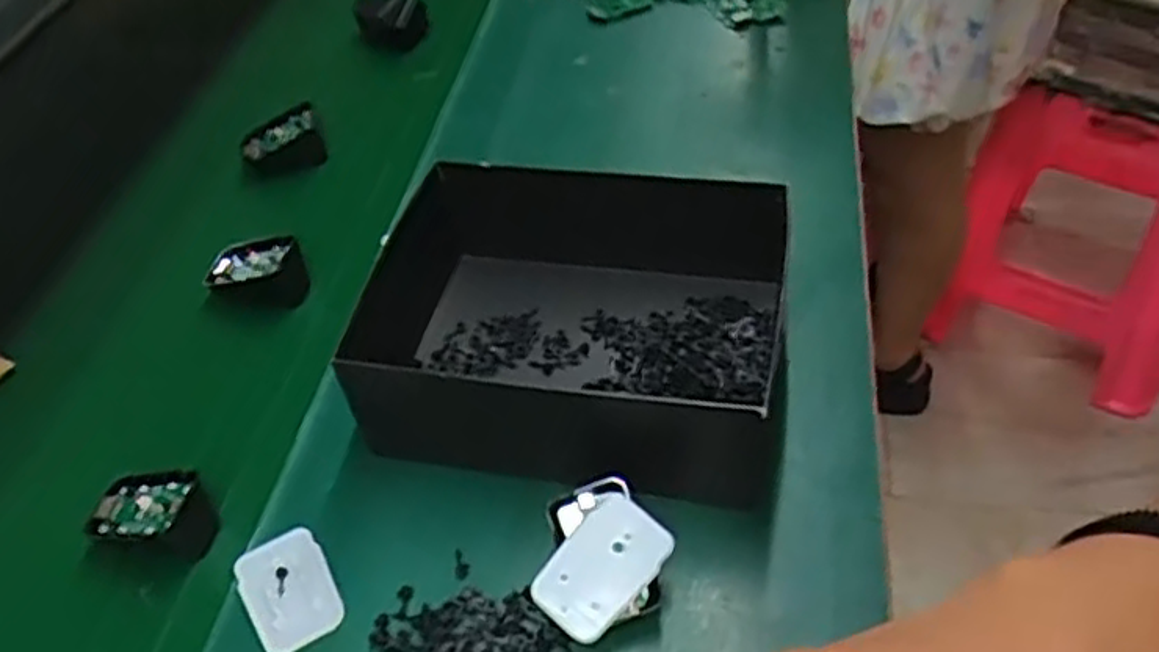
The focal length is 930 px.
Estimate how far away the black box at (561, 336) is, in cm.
56.4
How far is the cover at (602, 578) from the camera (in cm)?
45.7
